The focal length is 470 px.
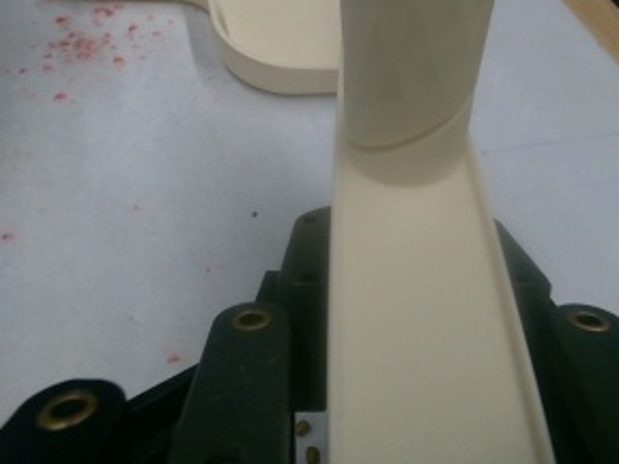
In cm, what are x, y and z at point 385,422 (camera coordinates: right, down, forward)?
(1.1, 2.7, 6.5)

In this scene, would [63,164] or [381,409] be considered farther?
[63,164]

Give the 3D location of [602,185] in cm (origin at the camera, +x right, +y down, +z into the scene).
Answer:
(15.8, -2.5, 23.6)

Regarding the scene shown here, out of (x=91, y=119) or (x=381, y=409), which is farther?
(x=91, y=119)

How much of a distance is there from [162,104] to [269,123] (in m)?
0.047

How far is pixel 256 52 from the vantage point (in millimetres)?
239

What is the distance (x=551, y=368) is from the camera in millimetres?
66

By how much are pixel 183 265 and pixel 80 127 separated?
3.02 inches

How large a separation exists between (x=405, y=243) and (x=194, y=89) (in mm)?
169

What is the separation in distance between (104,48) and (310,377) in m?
0.208

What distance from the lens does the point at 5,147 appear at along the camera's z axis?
189 millimetres

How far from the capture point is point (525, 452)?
0.059 m

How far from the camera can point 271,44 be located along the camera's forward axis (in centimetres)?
24.5

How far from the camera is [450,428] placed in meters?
0.063

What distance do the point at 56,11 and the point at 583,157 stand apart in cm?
27.9

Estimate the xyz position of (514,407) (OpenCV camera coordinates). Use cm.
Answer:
(2.9, 2.5, 6.3)

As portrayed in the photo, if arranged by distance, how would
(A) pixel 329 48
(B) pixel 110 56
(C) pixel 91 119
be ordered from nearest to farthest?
(C) pixel 91 119 → (B) pixel 110 56 → (A) pixel 329 48

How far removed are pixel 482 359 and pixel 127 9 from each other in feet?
0.811

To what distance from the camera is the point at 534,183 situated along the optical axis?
0.228m

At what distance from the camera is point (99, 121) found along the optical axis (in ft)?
0.667

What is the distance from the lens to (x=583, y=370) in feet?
0.191

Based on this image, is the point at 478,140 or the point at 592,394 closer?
the point at 592,394

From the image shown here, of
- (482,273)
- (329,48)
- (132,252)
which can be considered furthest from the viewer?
(329,48)
